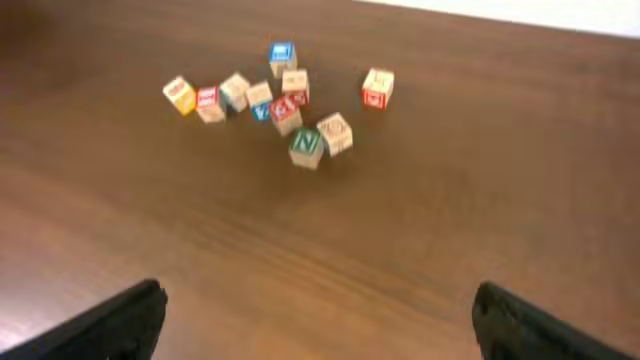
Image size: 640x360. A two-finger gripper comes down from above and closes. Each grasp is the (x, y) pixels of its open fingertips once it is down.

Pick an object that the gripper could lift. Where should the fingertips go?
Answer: [[255, 131], [276, 84]]

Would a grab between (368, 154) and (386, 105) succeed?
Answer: No

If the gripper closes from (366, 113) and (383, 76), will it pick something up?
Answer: Yes

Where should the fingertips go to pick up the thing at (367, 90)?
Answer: [[358, 90], [398, 99]]

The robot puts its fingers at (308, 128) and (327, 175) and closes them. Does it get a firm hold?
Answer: Yes

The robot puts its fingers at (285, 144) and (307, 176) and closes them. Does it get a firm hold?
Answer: No

